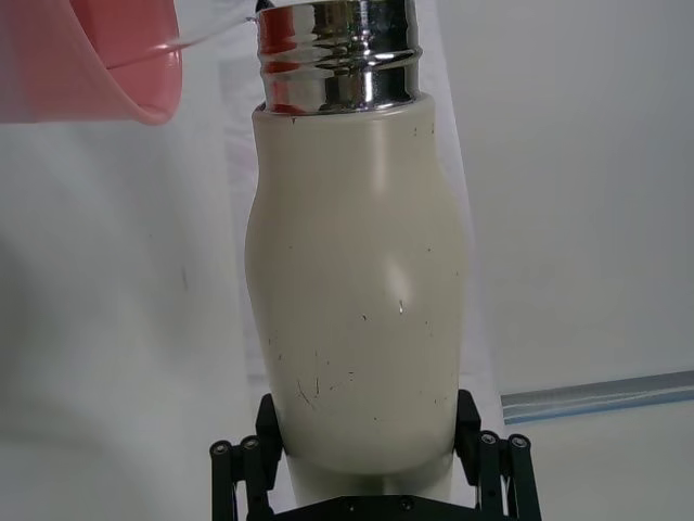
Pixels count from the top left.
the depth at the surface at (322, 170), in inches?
4.2

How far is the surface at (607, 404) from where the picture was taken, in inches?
29.1

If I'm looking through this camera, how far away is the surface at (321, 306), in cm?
11.9

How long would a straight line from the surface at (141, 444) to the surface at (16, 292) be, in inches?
4.7

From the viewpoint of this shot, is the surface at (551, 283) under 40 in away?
yes

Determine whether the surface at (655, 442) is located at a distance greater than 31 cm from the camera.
yes

